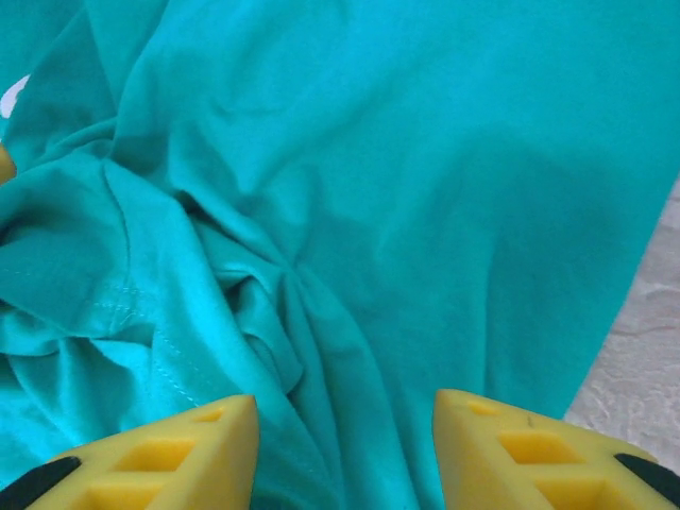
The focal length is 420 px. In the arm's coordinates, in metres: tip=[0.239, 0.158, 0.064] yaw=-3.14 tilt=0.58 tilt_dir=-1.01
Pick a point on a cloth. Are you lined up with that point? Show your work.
Cloth: at (425, 159)
Spot straight below the gripper: (380, 378)
Offset right in the image ≈ 0.014 m
Offset up in the image ≈ 0.066 m
Image right, in the arm's axes = (cos(yaw), sin(yaw)) = (cos(-3.14), sin(-3.14)) = (-1.000, -0.002)
Image up, in the arm's axes = (-sin(yaw), cos(yaw)) = (0.002, -1.000)
Move = offset right · image right + offset up · image up = 0.014 · (-1.000, -0.002) + 0.066 · (0.002, -1.000) = (-0.014, -0.066) m
New position = tip + move = (0.239, 0.158) + (-0.014, -0.066) = (0.225, 0.092) m
Length of the move = √((-0.014)² + (-0.066)²) = 0.067 m
Lined up (within 0.02 m)? 0.067 ≥ 0.02, so no
